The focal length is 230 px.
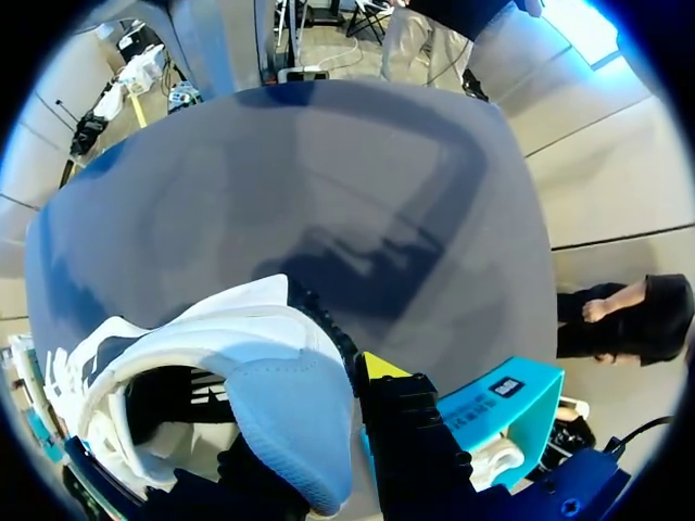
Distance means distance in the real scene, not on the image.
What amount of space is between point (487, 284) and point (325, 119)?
1.376ft

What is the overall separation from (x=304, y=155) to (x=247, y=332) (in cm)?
32.4

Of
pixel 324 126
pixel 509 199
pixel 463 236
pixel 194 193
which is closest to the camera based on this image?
pixel 194 193

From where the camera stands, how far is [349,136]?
34.5cm

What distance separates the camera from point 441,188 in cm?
37.0

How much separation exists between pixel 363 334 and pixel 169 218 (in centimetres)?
35.3

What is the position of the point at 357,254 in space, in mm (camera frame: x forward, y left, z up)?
(331, -17, 16)

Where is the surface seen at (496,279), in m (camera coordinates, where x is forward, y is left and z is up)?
(0.381, -0.296, -0.027)

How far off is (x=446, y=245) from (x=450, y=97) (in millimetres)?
392

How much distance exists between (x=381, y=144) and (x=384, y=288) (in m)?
0.243

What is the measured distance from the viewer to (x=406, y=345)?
334 millimetres

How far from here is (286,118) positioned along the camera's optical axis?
0.327 meters

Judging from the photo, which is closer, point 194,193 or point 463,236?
point 194,193

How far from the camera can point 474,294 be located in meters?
0.366

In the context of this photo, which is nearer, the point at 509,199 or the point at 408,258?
the point at 408,258

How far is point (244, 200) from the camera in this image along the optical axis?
1.005 ft

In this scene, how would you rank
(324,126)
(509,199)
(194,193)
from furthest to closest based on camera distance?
(509,199)
(324,126)
(194,193)

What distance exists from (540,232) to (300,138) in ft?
1.956

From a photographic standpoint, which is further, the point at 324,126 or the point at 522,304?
the point at 522,304

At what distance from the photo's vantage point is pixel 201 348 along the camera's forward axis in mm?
61

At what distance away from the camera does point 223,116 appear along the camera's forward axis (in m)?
0.305

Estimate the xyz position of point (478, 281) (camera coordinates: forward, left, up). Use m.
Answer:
(0.370, -0.243, -0.029)

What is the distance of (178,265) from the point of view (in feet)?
0.916
